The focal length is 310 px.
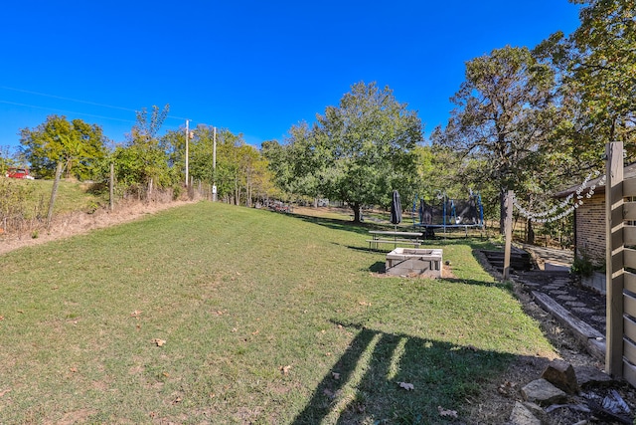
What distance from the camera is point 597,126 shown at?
9.86m

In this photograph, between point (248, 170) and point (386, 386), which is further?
point (248, 170)

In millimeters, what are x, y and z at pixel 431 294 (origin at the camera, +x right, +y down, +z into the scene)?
(2061, 1476, 5586)

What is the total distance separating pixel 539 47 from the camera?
11289 millimetres

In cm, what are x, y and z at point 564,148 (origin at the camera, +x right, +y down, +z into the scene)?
(987, -254, 1233)

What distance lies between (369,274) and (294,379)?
15.2ft

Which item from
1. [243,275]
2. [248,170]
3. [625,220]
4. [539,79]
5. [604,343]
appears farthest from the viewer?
[248,170]

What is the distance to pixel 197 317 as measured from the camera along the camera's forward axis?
4.34m

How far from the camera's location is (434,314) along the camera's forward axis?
4555mm

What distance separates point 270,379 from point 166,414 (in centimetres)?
88

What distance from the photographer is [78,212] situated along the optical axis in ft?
30.1

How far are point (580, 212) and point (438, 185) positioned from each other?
9706 mm

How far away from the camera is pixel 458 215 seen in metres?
16.9

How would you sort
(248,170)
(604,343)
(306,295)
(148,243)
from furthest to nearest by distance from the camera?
(248,170)
(148,243)
(306,295)
(604,343)

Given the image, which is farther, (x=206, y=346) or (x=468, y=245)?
(x=468, y=245)

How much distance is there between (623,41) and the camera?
863 centimetres

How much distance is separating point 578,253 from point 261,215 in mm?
14265

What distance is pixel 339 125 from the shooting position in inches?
858

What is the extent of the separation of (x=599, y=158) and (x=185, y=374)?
13.6 metres

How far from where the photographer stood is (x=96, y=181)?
41.8 feet

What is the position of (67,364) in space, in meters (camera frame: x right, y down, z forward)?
(-2.46, 1.49, 3.02)

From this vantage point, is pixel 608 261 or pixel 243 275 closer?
pixel 608 261

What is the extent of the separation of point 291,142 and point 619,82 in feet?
64.9
